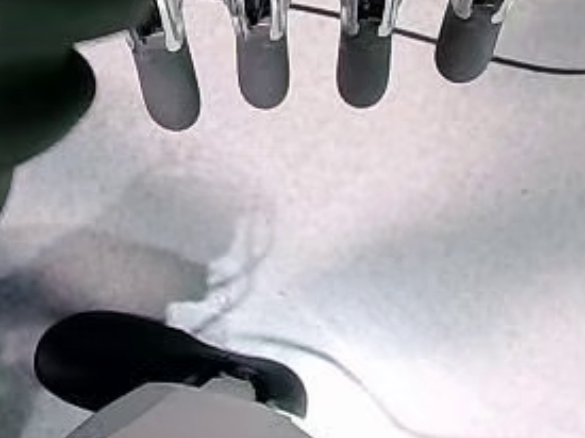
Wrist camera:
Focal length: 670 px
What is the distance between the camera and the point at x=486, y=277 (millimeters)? approximately 567 millimeters
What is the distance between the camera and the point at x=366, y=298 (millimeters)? approximately 559 millimeters
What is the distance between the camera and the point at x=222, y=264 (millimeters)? approximately 551 millimeters
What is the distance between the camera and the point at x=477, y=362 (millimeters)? approximately 559 millimeters
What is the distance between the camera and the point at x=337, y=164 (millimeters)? approximately 566 millimeters
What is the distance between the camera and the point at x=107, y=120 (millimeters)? approximately 558 millimeters
